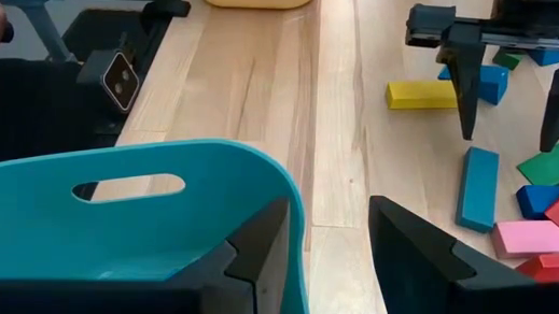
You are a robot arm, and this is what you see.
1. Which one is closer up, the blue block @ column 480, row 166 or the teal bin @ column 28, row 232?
The teal bin.
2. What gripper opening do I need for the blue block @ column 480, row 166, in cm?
Around 2.7 cm.
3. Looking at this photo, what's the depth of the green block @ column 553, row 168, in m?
Around 0.291 m.
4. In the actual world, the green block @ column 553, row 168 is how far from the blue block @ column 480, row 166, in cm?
Around 6.3 cm.
